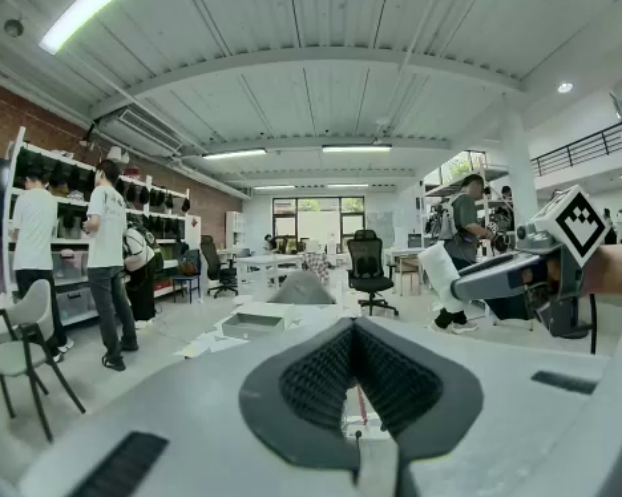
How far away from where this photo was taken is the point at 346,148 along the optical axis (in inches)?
119.39

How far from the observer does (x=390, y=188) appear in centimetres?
502.4

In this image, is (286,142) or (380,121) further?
(286,142)

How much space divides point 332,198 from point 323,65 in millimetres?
3698

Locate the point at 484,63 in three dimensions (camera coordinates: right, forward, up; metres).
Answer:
(1.833, 1.125, 2.030)

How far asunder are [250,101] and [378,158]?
3155 millimetres

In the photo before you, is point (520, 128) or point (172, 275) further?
point (172, 275)

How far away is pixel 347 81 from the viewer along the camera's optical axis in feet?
6.315

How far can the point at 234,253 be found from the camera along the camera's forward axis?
17.937 feet

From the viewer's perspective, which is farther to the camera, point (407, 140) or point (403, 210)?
point (403, 210)

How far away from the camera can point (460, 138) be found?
275.2cm

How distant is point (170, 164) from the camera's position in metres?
3.641

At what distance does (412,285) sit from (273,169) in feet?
14.506

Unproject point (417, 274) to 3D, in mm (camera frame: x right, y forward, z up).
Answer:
(1961, 3414, -529)

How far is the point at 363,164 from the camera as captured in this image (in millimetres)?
4715

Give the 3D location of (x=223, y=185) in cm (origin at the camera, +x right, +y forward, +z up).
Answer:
(-242.0, 526.6, 165.8)

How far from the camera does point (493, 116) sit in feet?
5.825

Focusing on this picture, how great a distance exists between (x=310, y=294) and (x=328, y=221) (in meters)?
3.773

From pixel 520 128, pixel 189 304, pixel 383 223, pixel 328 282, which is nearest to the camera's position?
pixel 520 128

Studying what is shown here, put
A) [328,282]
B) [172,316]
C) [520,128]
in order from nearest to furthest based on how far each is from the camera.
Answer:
[520,128]
[172,316]
[328,282]

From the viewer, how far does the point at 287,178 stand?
16.731 feet

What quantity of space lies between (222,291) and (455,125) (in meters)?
5.467

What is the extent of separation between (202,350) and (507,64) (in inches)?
137.87
